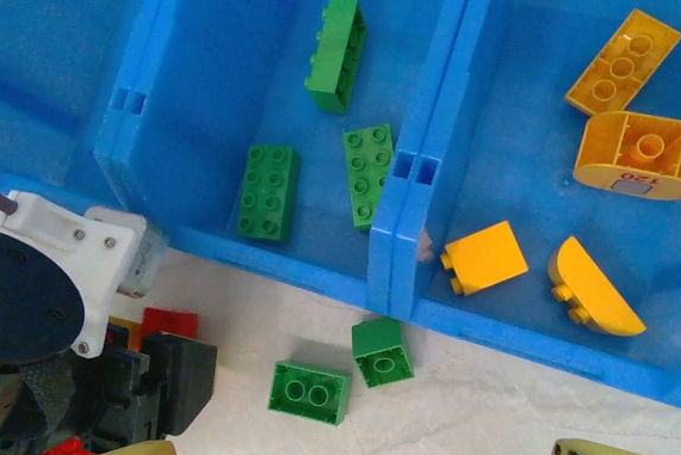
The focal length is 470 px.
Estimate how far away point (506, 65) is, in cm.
31.0
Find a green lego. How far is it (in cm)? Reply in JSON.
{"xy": [270, 185], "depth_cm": 31.6}
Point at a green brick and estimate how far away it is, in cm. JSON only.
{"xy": [381, 355], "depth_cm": 29.1}
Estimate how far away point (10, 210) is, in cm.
21.0
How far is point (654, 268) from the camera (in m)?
0.281
